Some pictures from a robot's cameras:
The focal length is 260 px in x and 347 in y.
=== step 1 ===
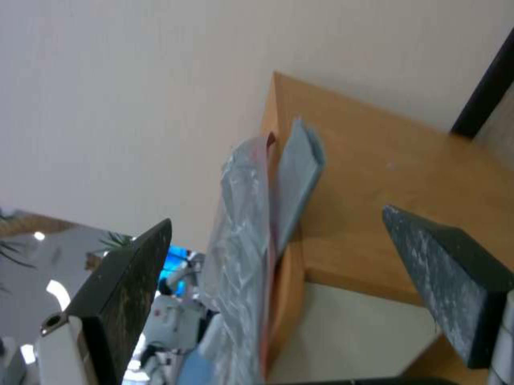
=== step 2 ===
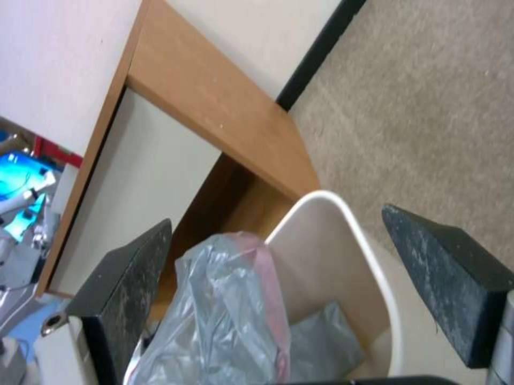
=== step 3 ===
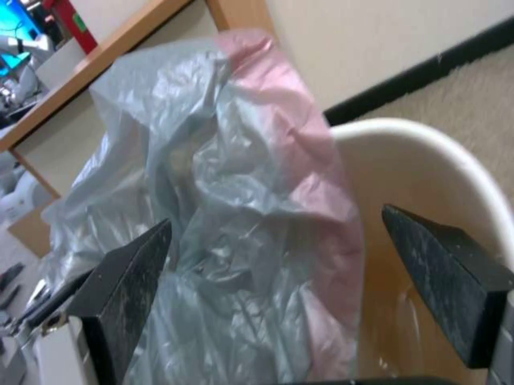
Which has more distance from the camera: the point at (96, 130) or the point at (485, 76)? the point at (485, 76)
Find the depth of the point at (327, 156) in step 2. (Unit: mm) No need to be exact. 637 mm
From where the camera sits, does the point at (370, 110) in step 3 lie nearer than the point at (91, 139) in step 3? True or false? false
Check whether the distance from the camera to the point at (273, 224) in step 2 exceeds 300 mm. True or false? true
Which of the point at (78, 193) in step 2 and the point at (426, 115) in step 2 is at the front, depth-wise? the point at (78, 193) in step 2
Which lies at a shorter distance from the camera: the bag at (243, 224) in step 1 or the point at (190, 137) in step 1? the bag at (243, 224) in step 1
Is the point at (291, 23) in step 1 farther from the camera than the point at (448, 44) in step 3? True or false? false
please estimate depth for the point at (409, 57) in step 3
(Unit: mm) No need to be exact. 657 mm
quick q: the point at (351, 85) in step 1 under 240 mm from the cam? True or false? false
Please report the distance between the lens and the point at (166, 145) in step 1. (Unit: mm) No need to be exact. 547 mm
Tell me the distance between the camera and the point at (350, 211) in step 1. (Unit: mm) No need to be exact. 264 mm
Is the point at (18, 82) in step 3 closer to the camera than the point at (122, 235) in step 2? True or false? false
